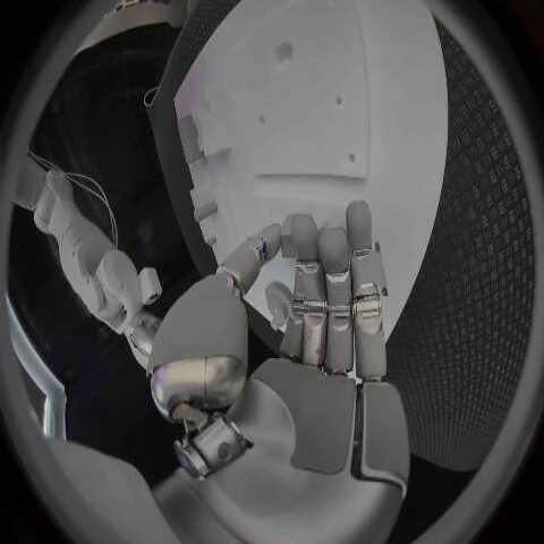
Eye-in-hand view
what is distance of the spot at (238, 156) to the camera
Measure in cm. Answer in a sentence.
In camera coordinates, the spot at (238, 156) has a depth of 16.2 cm.
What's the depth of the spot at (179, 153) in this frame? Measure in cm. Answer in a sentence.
The spot at (179, 153) lies at roughly 29.6 cm from the camera.
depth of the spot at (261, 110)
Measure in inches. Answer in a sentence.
The spot at (261, 110) lies at roughly 4.3 in from the camera.
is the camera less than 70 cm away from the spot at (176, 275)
No.
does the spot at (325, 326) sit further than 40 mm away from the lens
Yes.
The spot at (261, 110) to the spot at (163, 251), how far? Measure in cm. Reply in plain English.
Straight-line distance, the spot at (261, 110) to the spot at (163, 251): 118.6 cm.
